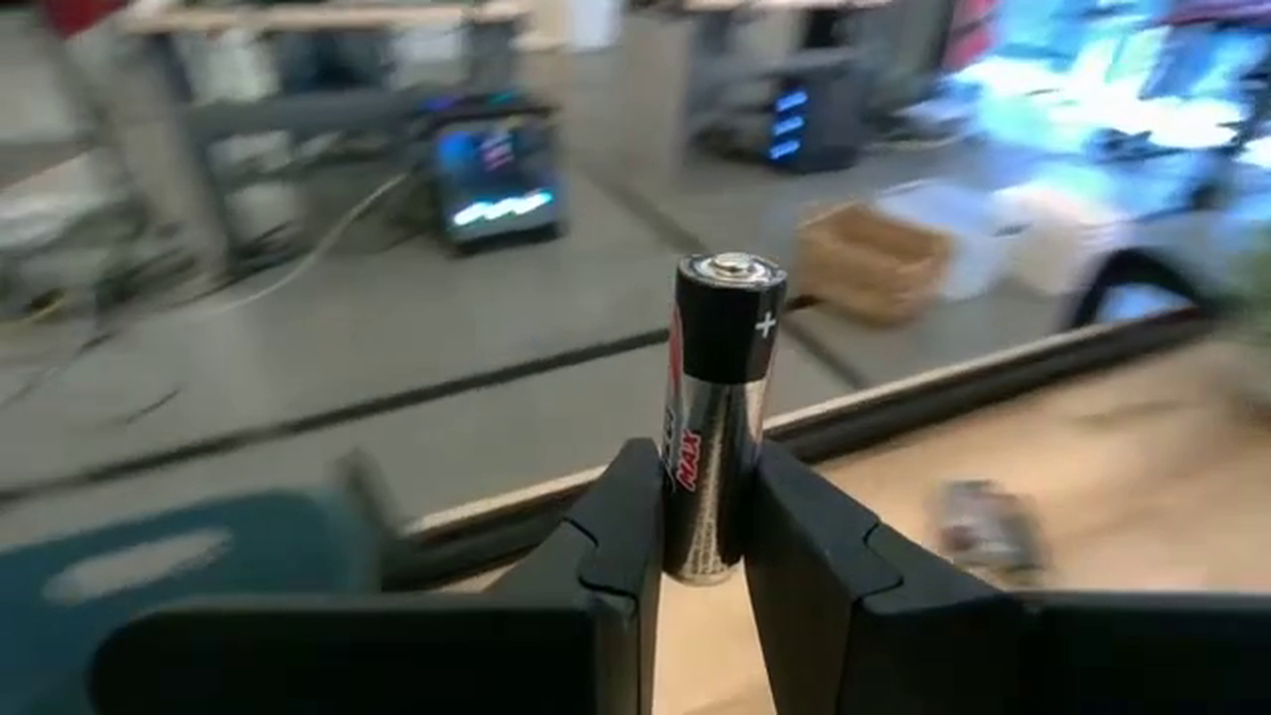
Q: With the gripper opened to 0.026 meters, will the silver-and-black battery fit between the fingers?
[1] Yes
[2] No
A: [1] Yes
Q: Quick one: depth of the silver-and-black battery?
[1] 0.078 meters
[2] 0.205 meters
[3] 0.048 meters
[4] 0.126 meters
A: [1] 0.078 meters
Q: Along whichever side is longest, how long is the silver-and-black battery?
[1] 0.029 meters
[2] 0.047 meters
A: [2] 0.047 meters
